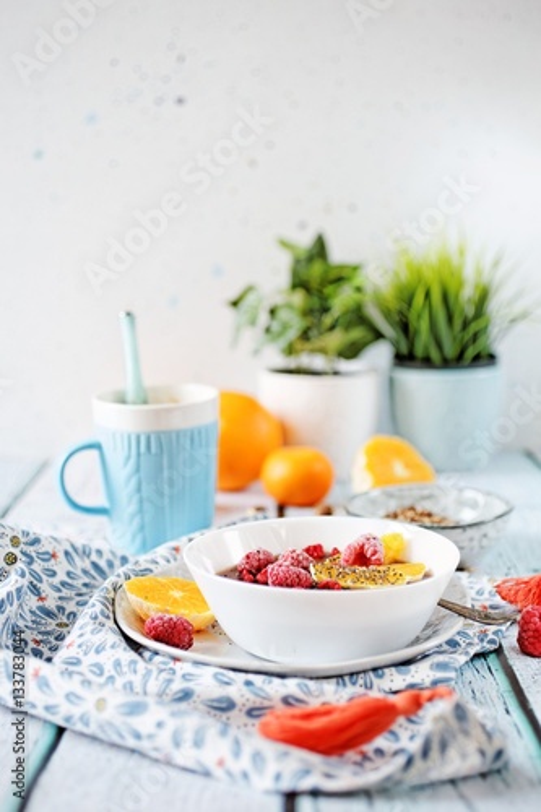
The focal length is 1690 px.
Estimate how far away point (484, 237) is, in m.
1.64
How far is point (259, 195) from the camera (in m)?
1.62
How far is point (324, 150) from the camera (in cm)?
161.5
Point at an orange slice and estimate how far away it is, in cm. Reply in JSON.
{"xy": [367, 574], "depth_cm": 98.5}
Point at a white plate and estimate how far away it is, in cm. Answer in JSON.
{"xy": [246, 661], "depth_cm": 95.9}
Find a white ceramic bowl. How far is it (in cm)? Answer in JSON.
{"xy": [317, 608], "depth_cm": 94.0}
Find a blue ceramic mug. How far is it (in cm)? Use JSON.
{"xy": [153, 463], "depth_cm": 126.9}
